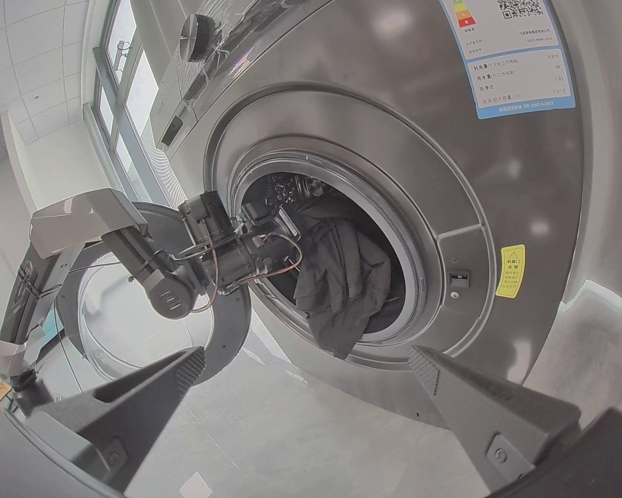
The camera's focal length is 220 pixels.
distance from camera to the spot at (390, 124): 5.6 in.
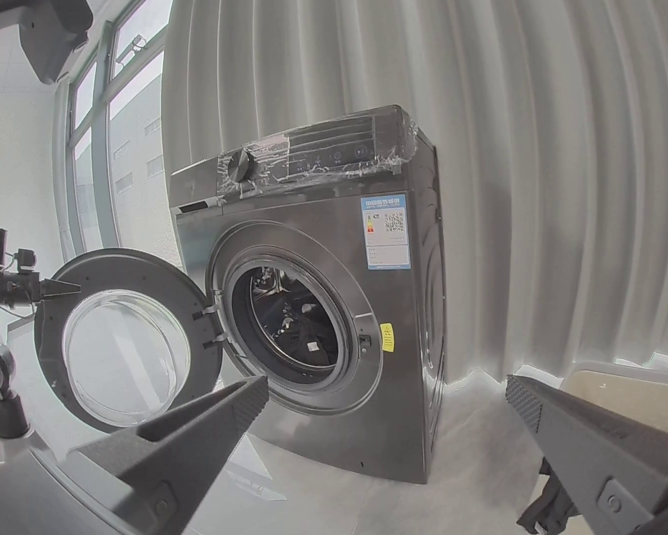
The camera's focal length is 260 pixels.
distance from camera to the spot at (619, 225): 18.5 in.
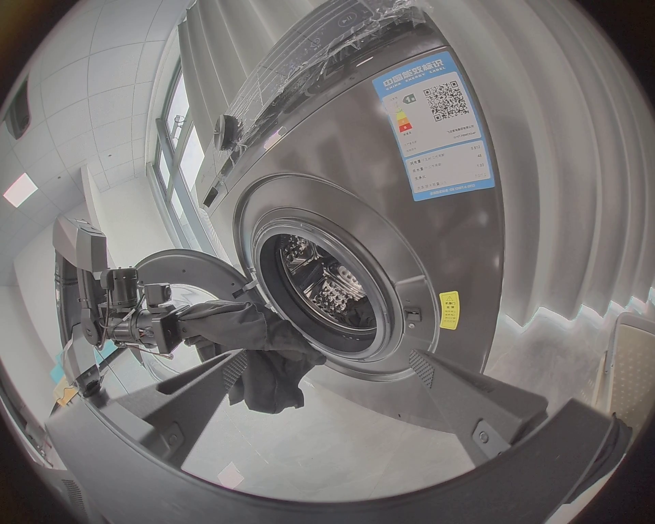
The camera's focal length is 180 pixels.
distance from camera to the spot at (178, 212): 105.8 in.
